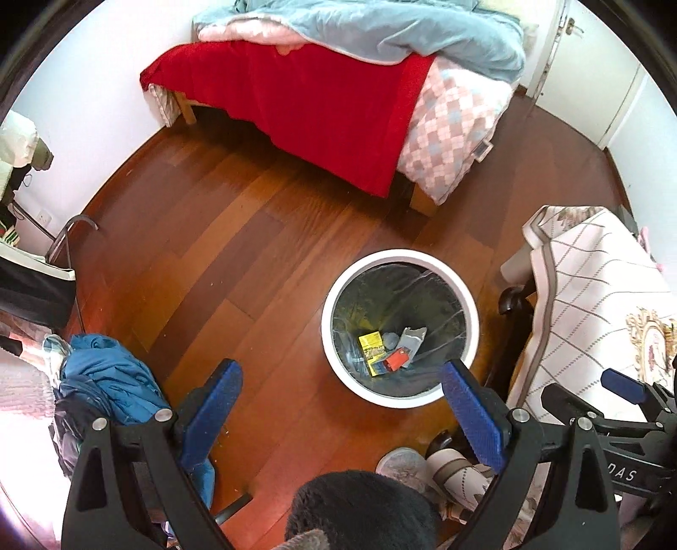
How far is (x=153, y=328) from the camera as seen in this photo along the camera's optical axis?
0.665 m

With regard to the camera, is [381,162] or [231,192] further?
[231,192]

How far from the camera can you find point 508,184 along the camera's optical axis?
0.880 metres

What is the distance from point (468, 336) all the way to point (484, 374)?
1.111ft

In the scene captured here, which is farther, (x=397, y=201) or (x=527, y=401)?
(x=397, y=201)

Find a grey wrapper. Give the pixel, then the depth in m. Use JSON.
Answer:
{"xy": [413, 339], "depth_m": 0.547}

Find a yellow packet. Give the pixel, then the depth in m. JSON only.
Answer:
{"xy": [371, 345], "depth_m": 0.613}

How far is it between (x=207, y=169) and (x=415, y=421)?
3.891ft

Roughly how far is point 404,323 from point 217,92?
1.031m

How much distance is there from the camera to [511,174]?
35.78 inches

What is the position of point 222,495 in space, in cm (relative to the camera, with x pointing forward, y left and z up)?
(48.7, 32.4, -57.3)

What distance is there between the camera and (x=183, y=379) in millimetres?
609

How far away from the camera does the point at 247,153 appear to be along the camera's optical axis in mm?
945

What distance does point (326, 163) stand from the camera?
2.420 ft

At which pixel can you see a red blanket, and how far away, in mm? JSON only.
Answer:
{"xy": [313, 106], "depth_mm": 582}

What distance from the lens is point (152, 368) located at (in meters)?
0.616

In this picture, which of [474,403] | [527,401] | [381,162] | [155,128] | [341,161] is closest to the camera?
[474,403]

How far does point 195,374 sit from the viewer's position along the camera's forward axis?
2.025ft

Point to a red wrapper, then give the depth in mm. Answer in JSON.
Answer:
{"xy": [397, 361], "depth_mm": 532}

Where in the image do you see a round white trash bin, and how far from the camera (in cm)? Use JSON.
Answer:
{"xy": [339, 292], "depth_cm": 39.9}

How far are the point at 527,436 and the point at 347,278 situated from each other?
36.1 cm

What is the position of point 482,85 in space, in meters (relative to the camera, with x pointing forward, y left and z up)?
(0.359, -0.298, 0.423)
